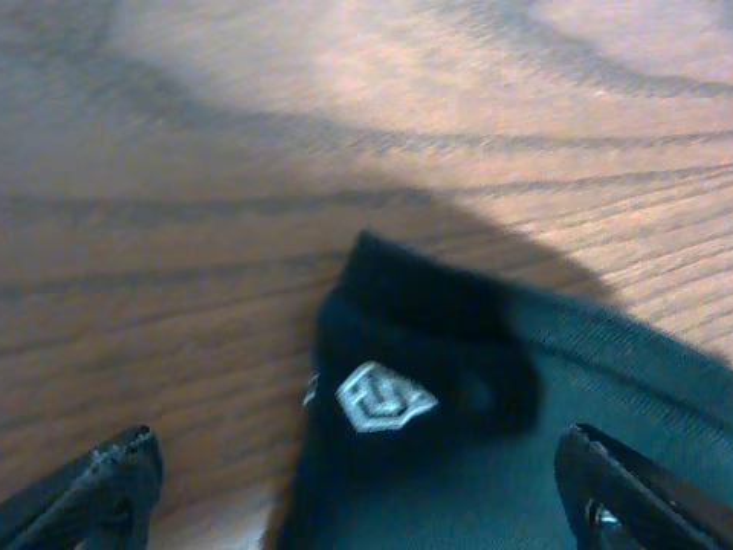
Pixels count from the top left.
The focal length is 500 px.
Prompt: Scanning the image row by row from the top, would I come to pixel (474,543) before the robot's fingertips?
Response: no

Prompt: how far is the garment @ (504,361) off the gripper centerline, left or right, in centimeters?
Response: right 3.6 cm

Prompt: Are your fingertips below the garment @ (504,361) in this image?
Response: yes

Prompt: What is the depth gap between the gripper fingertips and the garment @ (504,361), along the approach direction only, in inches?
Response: approximately 1.1 in

